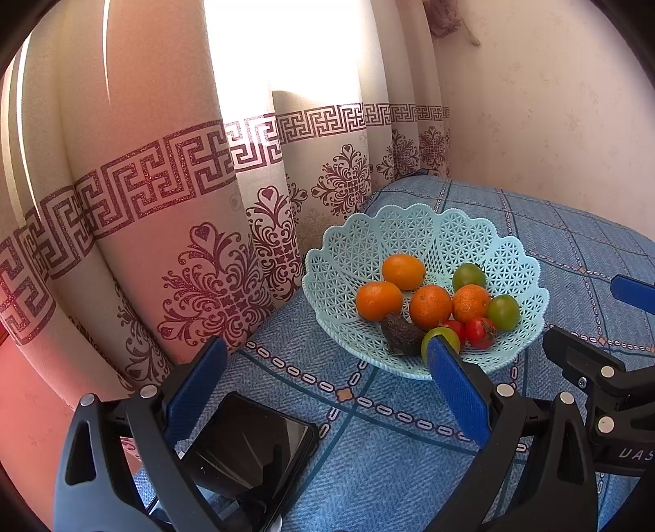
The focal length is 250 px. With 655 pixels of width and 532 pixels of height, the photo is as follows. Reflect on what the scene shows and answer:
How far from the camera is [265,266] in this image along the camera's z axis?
0.890ft

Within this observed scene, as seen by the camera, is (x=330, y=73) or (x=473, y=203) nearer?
(x=330, y=73)

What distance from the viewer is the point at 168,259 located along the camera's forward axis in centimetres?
16.3

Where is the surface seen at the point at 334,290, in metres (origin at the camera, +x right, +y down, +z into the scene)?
(0.009, 0.020, 0.230)

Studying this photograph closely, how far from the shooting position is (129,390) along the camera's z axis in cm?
12.3

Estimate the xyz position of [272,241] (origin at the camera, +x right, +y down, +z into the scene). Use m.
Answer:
(-0.054, -0.028, 0.256)

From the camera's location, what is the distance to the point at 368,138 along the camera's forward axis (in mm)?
472

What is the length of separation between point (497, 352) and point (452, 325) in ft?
0.139

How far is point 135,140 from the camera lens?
0.379 feet

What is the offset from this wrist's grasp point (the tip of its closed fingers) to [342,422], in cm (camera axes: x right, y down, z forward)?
(1.3, 7.2, 2.1)

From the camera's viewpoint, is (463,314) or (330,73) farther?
(330,73)

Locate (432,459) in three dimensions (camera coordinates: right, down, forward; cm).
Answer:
(7.0, 12.3, 11.7)

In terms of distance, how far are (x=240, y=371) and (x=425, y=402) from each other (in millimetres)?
150

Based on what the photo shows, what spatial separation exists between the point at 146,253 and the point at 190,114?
0.103 m

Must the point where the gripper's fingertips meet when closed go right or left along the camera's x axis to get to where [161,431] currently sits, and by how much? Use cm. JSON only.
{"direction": "left", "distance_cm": 4.6}

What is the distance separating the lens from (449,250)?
0.263 m

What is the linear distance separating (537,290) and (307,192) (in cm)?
36.9

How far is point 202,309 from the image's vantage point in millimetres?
193

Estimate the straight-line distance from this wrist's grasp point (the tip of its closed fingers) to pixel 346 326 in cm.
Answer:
7.1

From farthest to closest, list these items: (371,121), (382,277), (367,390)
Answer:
(371,121) → (382,277) → (367,390)

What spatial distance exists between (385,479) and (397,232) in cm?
24.7

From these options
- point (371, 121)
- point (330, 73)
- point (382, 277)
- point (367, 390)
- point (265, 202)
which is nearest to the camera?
point (367, 390)

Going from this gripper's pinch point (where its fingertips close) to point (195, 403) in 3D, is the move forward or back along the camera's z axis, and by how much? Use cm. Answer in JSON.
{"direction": "back", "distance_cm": 5.5}

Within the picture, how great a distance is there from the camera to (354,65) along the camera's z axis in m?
0.327

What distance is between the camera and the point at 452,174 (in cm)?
101.4

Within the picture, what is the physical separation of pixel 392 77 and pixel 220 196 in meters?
0.560

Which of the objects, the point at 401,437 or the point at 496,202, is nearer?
the point at 401,437
